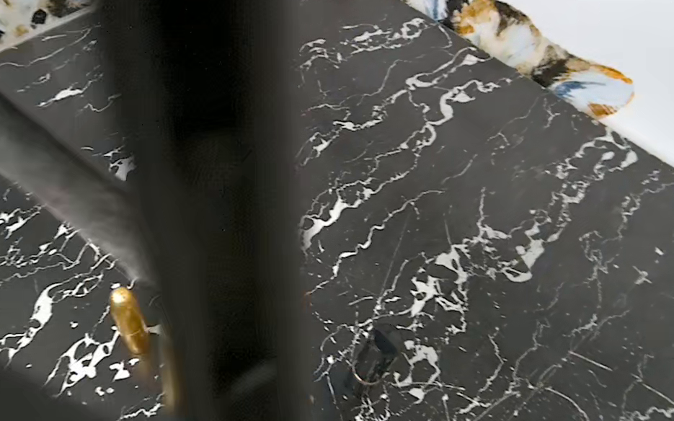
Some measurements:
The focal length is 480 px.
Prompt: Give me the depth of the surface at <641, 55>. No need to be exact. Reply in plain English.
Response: From the lens, the surface at <641, 55> is about 52cm away.

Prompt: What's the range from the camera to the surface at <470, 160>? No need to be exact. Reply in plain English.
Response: In camera coordinates, the surface at <470, 160> has a depth of 50cm.

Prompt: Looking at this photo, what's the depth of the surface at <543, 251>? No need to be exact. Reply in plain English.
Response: The z-distance from the camera to the surface at <543, 251> is 45cm.

